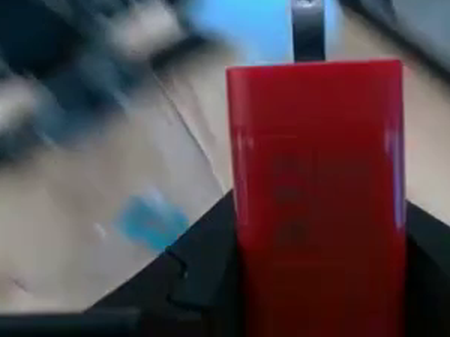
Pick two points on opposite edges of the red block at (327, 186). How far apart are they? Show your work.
Real span ≈ 2.7 cm
Edges: (233, 188), (404, 185)
Span in pixels = sqrt((404 - 233)^2 + (188 - 185)^2) = 171 px
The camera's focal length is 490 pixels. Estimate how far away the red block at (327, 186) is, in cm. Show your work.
Depth = focal length * real span / span in pixels = 490 * 2.7 / 171 = 7.7 cm
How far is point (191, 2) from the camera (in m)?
0.48
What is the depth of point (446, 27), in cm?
185.0
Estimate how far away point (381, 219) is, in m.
0.07
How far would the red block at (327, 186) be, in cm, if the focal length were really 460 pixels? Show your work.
Depth = focal length * real span / span in pixels = 460 * 2.7 / 171 = 7.3 cm
